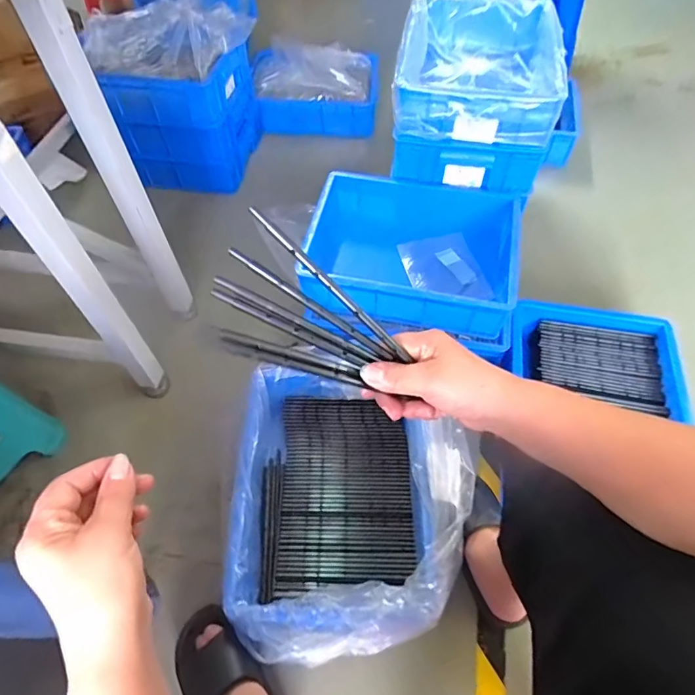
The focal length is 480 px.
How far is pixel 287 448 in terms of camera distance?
2.940 ft

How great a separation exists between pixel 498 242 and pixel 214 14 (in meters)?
0.906

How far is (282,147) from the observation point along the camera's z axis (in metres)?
1.567

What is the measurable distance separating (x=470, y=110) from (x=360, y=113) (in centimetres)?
70.5

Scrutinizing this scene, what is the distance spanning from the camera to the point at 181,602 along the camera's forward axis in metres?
0.789

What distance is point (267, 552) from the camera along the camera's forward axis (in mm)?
792

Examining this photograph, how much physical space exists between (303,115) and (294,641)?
1.440 meters

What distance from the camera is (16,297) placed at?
1.177m

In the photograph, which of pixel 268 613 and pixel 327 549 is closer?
pixel 268 613

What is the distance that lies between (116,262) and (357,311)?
79.0cm

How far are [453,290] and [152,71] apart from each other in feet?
2.986

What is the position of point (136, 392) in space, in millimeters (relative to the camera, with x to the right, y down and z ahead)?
(-441, 94, 1012)

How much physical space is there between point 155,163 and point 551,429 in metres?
1.330

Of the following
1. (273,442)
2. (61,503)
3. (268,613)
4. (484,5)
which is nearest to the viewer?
(61,503)

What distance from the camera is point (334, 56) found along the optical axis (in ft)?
5.388

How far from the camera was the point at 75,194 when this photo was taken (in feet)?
4.536

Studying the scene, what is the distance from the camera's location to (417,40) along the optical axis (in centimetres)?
104.2

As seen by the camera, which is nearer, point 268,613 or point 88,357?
point 268,613

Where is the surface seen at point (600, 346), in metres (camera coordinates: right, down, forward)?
(0.505, -0.002, 0.968)

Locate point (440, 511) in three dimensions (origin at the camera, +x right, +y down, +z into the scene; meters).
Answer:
(0.142, 0.250, 0.738)

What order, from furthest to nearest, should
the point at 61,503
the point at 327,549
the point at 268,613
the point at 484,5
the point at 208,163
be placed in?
the point at 208,163 > the point at 484,5 > the point at 327,549 > the point at 268,613 > the point at 61,503

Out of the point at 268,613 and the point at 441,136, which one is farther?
the point at 441,136

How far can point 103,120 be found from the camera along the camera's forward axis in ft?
2.432
